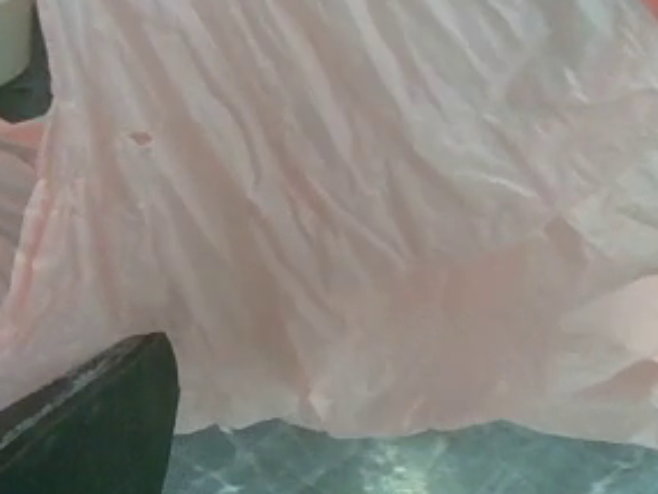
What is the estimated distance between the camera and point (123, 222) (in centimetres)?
13.1

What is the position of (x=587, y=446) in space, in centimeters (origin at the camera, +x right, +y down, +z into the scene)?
(6.8, 5.3, 25.8)

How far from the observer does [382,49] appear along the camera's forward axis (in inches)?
4.62

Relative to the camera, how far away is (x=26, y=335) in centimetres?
13.8

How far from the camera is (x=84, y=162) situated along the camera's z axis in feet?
0.413

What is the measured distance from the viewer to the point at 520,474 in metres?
0.252

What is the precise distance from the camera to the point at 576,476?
0.255 meters

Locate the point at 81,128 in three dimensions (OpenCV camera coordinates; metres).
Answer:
(-0.028, -0.014, 0.123)

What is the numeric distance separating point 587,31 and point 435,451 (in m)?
0.154

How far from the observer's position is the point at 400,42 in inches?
4.59

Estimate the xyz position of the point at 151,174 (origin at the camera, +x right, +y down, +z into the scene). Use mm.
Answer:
(-21, -9, 128)

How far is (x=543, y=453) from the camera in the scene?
25.4cm

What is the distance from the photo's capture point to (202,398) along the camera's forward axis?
15.1 cm

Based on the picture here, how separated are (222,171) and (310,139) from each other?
0.012 meters

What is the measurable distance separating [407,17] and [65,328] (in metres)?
0.062
